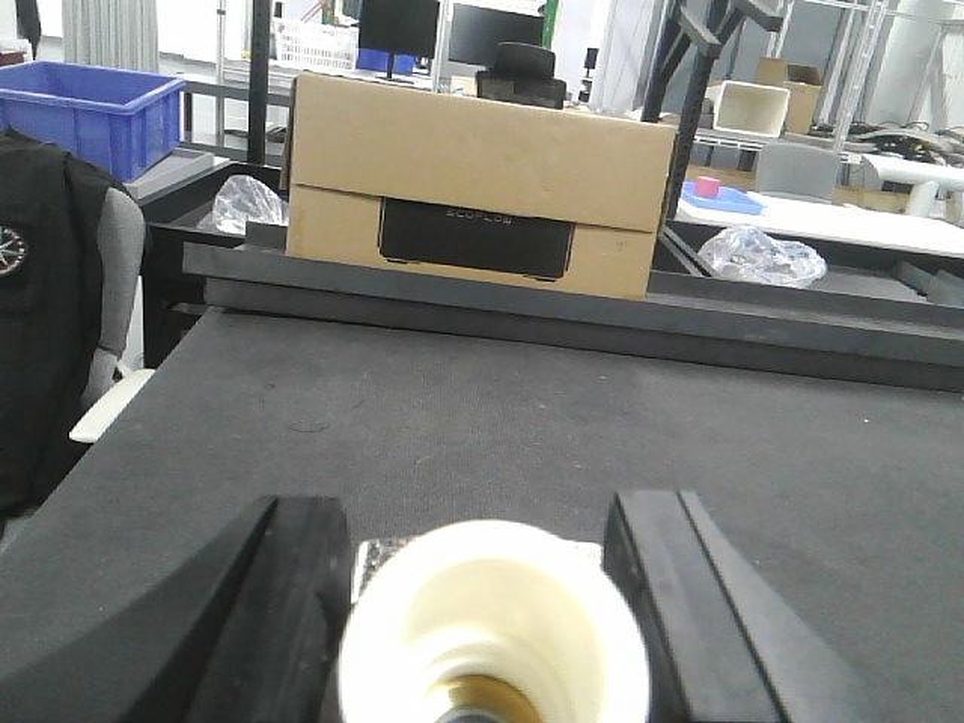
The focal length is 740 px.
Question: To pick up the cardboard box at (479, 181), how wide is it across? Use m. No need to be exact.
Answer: 0.21

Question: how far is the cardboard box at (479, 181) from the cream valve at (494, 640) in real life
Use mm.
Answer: 829

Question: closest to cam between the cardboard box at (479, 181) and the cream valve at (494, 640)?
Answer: cream valve

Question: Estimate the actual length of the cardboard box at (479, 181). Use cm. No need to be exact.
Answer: 46

